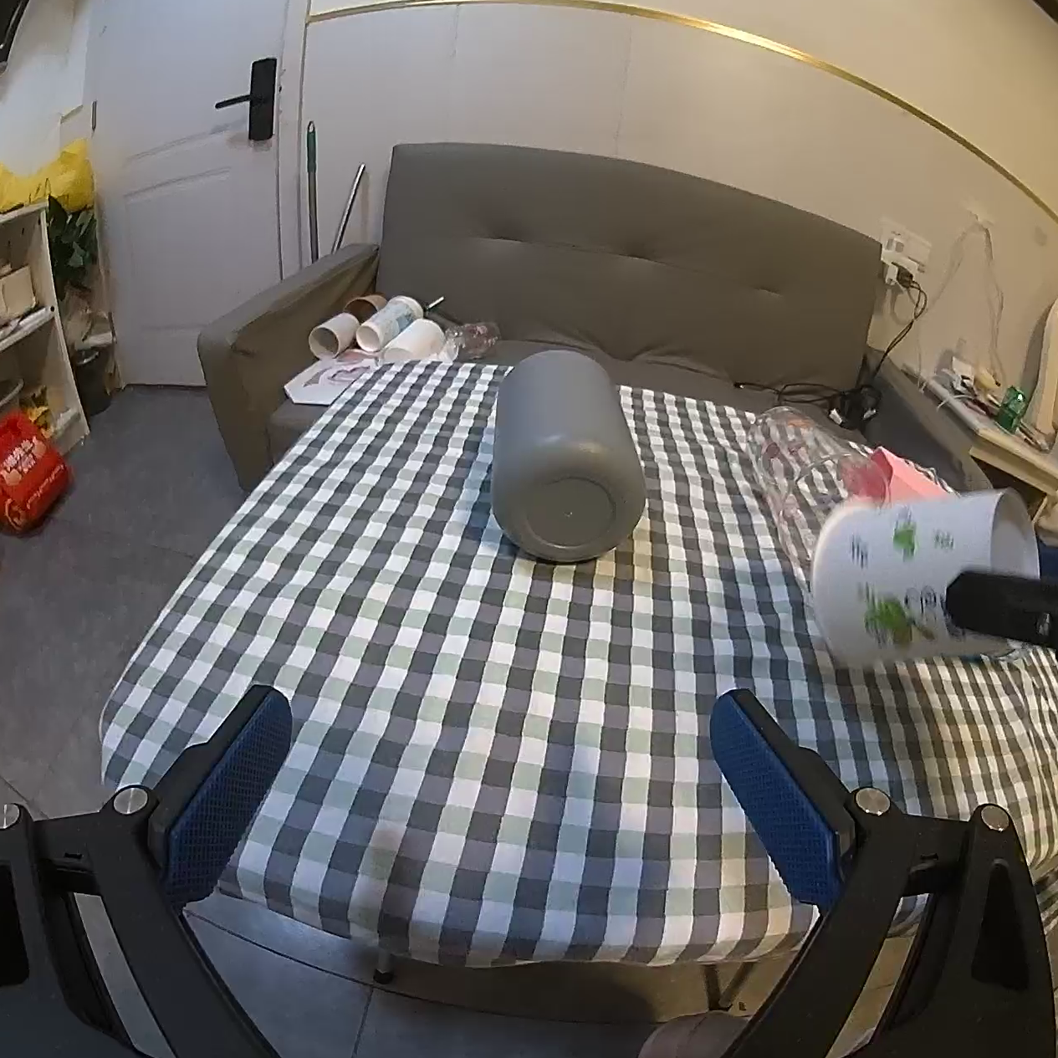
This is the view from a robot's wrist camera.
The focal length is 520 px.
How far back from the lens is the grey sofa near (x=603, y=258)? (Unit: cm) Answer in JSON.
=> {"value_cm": 95.6}
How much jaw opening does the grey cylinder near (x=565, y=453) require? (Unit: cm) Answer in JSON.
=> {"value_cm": 6.3}
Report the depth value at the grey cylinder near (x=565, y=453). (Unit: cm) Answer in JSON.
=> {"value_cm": 20.4}
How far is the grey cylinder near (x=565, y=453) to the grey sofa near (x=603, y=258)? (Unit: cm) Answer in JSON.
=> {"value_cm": 96.6}
